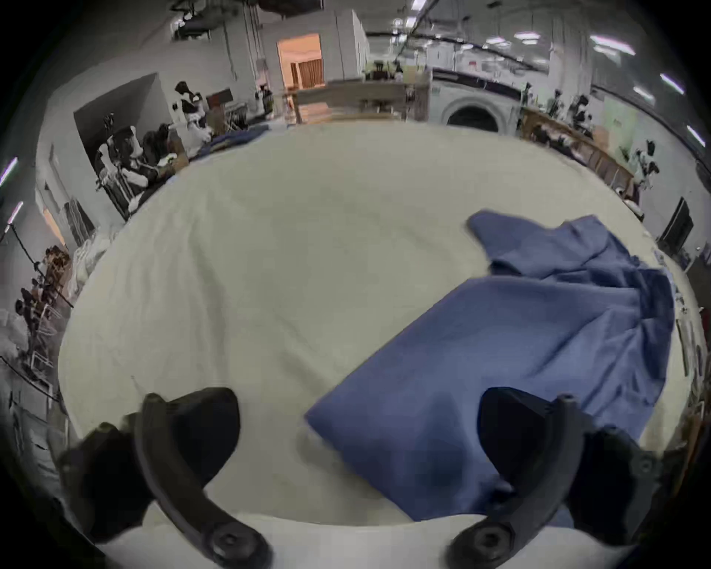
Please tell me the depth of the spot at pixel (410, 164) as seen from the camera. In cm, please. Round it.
33

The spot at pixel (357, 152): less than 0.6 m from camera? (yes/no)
Yes

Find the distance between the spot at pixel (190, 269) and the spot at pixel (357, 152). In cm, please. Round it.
37

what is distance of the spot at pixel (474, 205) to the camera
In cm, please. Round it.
25

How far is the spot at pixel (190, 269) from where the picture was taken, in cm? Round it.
21

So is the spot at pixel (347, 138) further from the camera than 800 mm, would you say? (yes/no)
No

